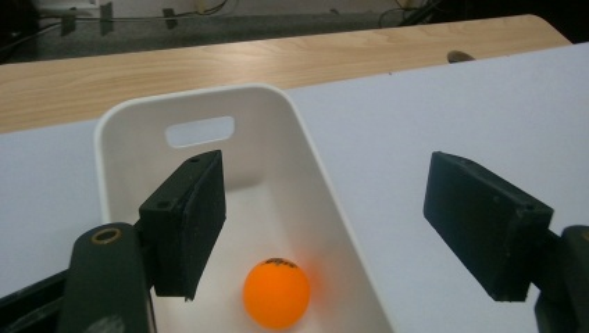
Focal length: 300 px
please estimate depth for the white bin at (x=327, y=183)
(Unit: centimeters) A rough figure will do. I'd say 14 centimeters.
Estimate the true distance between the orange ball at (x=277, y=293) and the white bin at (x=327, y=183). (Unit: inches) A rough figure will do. Just about 3 inches.
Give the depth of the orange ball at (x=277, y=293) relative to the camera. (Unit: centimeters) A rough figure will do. It's about 19 centimeters away.
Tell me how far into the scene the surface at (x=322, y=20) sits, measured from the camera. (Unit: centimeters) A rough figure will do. Estimated at 169 centimeters.
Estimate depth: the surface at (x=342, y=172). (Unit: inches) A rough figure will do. I'd estimate 11 inches.
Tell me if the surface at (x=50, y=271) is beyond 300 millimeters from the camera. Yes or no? no
